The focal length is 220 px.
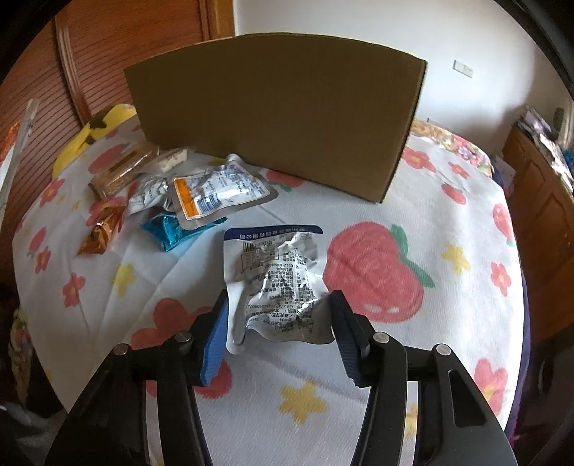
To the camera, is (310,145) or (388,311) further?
(310,145)

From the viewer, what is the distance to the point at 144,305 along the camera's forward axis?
0.392 ft

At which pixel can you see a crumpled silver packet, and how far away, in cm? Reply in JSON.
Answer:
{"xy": [276, 283], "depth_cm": 11.0}

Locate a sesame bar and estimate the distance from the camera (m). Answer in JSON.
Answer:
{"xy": [122, 172], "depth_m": 0.180}

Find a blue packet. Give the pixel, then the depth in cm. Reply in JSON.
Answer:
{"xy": [172, 231], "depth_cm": 13.9}

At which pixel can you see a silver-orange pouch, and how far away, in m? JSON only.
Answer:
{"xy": [219, 194], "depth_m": 0.157}

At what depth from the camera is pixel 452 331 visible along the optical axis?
10.4cm

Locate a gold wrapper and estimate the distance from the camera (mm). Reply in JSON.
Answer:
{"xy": [100, 233], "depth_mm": 138}

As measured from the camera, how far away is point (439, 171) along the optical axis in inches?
8.09

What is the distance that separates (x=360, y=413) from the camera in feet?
0.27

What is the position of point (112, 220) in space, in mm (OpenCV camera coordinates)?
(-150, -15, 153)

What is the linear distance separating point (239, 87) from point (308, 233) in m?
0.12

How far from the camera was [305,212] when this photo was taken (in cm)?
16.5

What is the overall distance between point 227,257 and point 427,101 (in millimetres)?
1906

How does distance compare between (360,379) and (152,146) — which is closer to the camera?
(360,379)

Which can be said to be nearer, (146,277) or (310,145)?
(146,277)

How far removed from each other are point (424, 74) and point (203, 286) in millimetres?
185

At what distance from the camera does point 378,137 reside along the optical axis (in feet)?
0.41

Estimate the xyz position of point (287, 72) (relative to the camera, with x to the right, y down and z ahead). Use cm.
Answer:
(0.4, -10.8, 11.5)

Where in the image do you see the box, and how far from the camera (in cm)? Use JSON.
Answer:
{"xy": [280, 118], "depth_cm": 14.8}

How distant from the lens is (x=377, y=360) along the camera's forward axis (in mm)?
66

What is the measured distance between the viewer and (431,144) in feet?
0.80

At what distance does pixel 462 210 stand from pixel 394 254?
0.381ft
